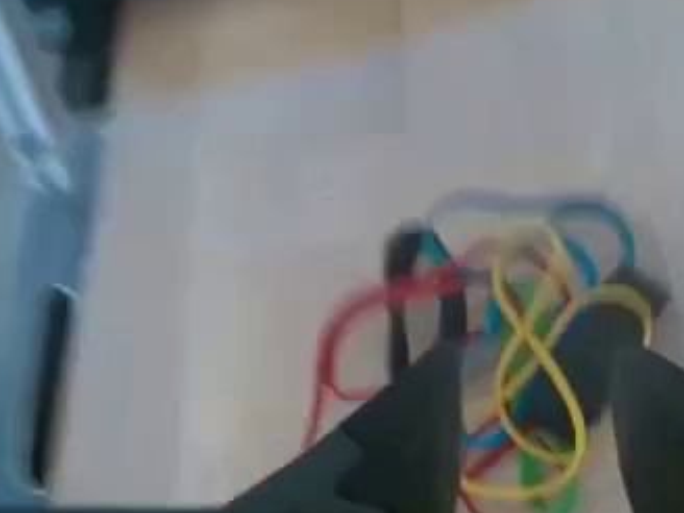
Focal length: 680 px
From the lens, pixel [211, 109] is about 30.6 centimetres away.
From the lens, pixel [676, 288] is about 20.9 centimetres away.
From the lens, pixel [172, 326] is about 26.8 centimetres away.
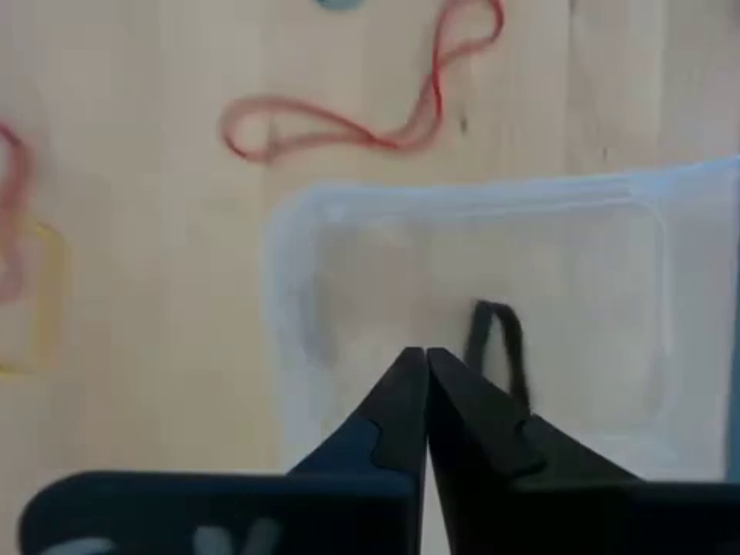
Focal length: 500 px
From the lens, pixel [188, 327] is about 22.6 centimetres away.
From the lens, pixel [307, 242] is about 22.8 centimetres away.
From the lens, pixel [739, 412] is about 25.5 centimetres away.
